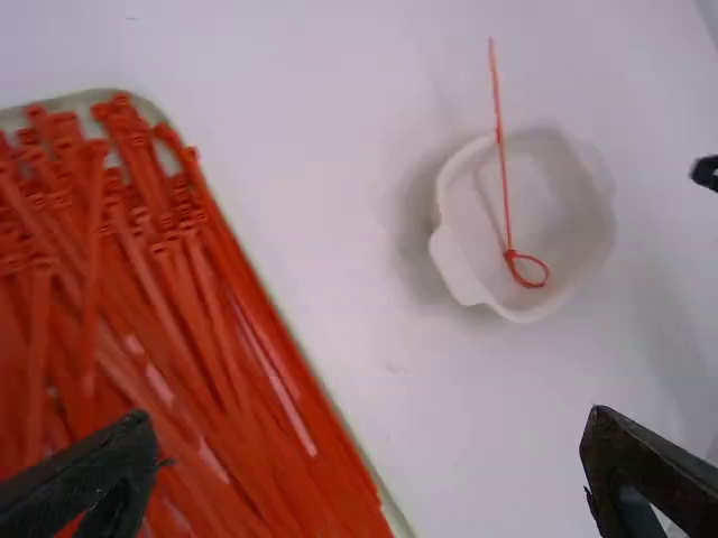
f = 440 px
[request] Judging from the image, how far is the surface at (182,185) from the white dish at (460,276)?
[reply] 7.5 inches
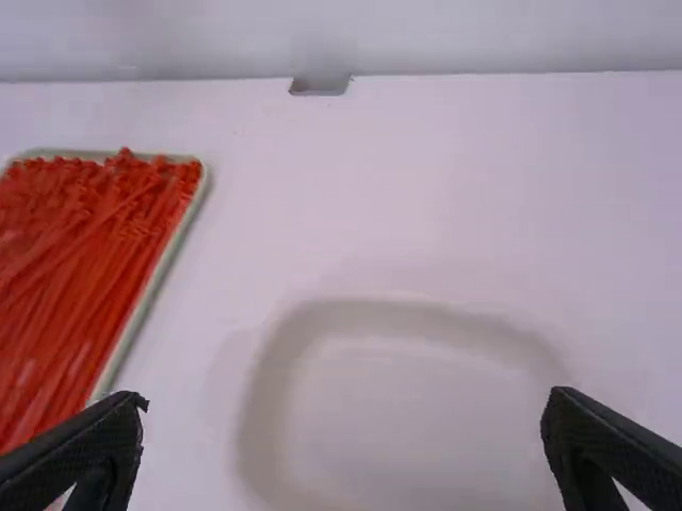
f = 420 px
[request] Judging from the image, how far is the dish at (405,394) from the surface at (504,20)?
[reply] 13.6 inches
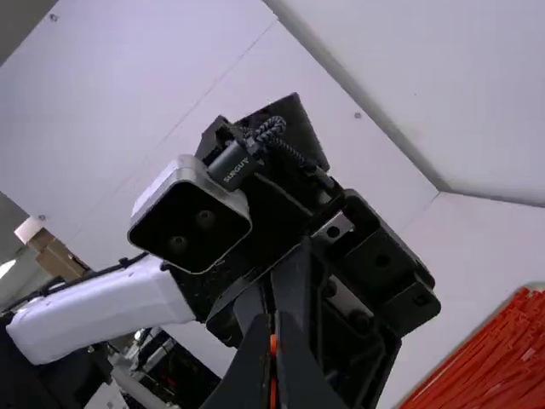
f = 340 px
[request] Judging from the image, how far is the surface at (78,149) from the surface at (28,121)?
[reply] 5.2 inches
